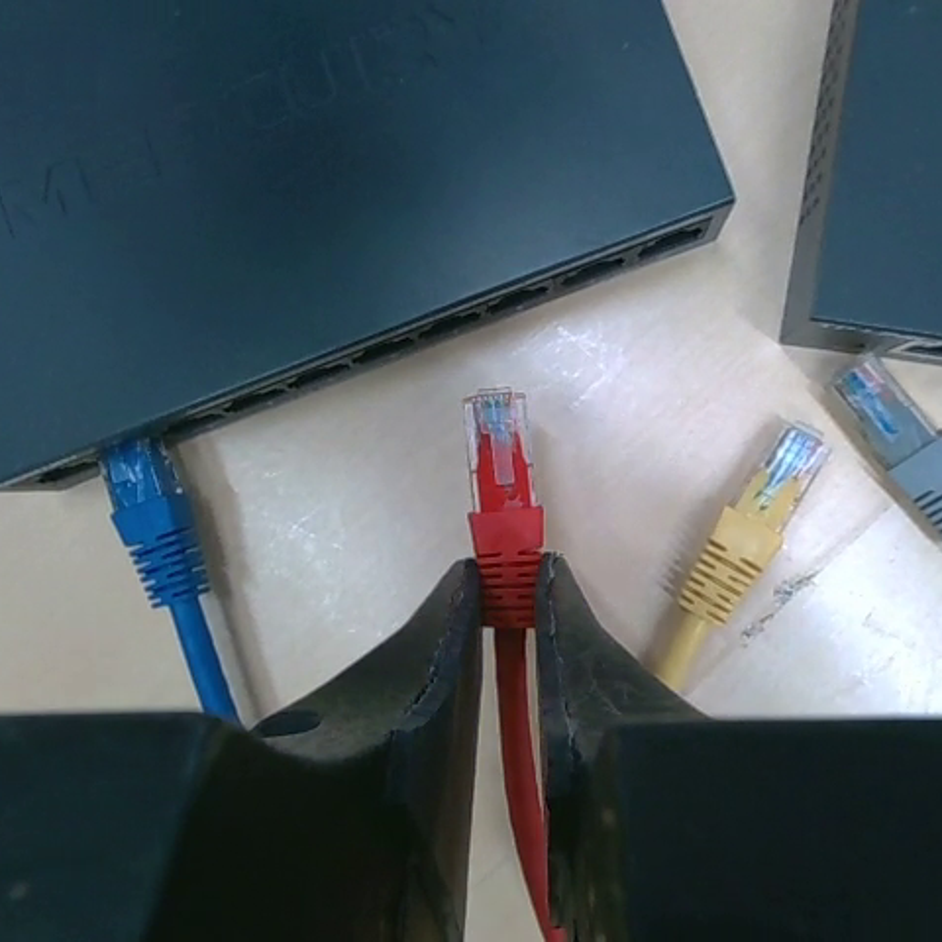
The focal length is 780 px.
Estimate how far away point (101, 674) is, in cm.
17.7
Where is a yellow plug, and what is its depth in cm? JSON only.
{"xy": [756, 515], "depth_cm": 15.9}
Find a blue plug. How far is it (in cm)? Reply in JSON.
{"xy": [148, 515], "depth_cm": 16.0}
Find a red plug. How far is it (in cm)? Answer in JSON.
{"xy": [501, 481], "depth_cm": 14.1}
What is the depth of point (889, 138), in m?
0.140
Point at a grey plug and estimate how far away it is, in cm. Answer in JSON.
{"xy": [905, 448], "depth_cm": 15.4}
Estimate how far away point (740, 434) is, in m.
0.166
